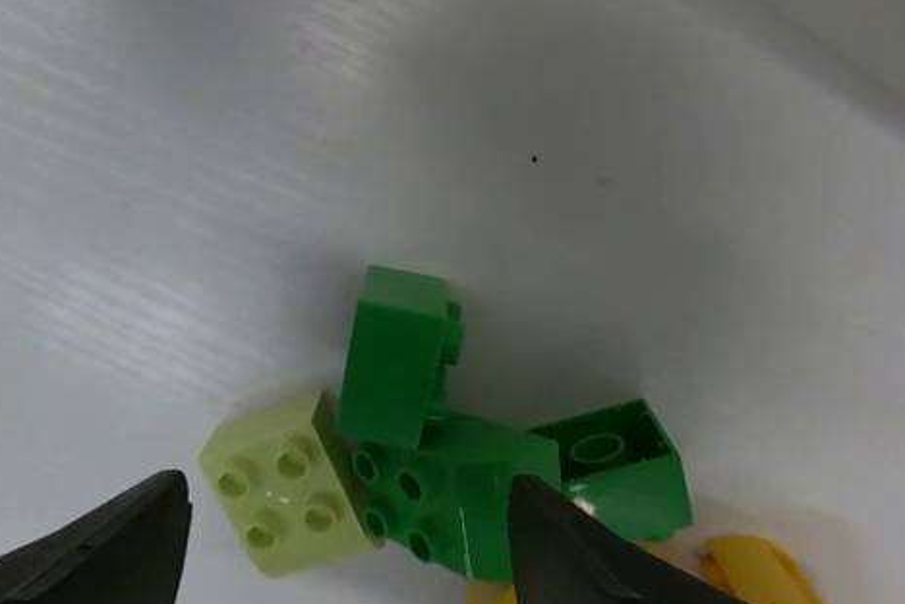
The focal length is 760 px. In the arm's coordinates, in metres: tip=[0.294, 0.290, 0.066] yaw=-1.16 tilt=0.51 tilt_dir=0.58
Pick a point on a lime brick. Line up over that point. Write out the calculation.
Lime brick: at (291, 483)
Where the gripper would land: (357, 445)
Offset right in the image ≈ -0.018 m
Offset up in the image ≈ -0.015 m
Image right, in the arm's axes = (cos(yaw), sin(yaw)) = (cos(-1.16), sin(-1.16)) = (0.399, -0.917)
Image up, in the arm's axes = (-sin(yaw), cos(yaw)) = (0.917, 0.399)
Move = offset right × image right + offset up × image up = -0.018 × (0.399, -0.917) + (-0.015) × (0.917, 0.399) = (-0.021, 0.011) m
Target = tip + move = (0.294, 0.290) + (-0.021, 0.011) = (0.273, 0.301) m
Distance to move = √((-0.021)² + 0.011²) = 0.024 m
Lined up before the move (within 0.02 m)? 0.024 ≥ 0.02, so no
